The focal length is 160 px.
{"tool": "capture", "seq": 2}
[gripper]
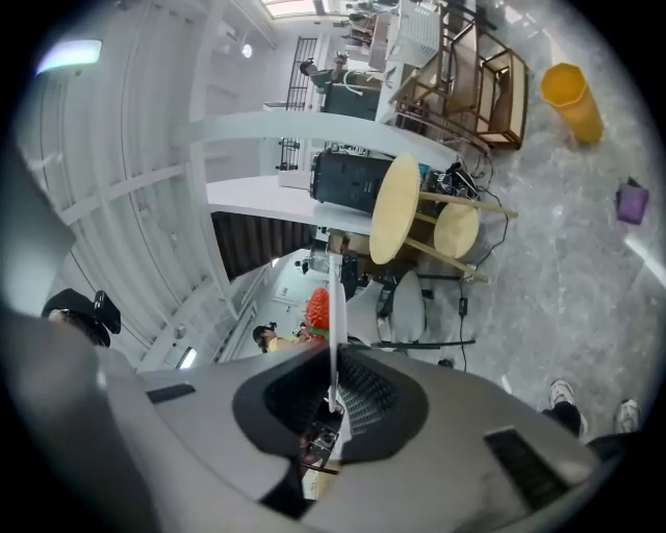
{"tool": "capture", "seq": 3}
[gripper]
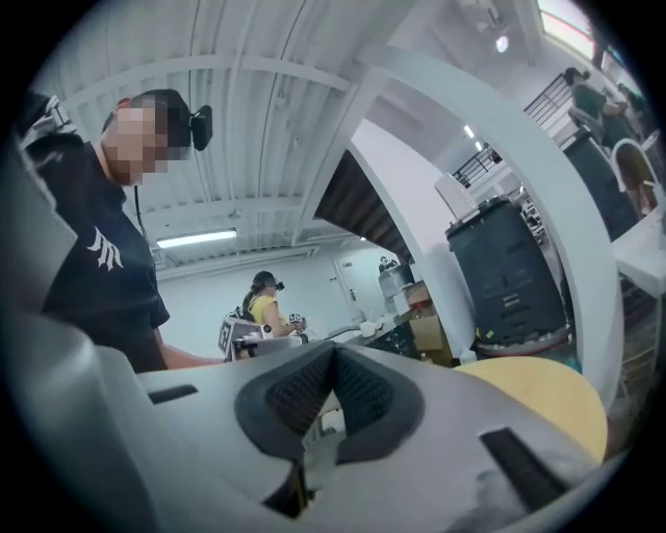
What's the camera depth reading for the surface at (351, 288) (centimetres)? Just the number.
376
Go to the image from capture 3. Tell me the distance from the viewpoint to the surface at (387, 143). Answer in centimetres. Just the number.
183
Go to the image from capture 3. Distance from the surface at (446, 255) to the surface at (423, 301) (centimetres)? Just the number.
54
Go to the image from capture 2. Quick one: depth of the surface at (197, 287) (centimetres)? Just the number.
188
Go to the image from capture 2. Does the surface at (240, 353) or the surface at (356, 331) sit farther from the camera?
surface at (240, 353)
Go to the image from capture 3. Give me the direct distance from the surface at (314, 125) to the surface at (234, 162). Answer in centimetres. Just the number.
94
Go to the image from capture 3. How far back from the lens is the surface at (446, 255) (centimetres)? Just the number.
116
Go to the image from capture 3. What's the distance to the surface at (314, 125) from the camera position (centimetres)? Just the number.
133
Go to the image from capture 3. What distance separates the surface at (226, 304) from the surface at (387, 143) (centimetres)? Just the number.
392
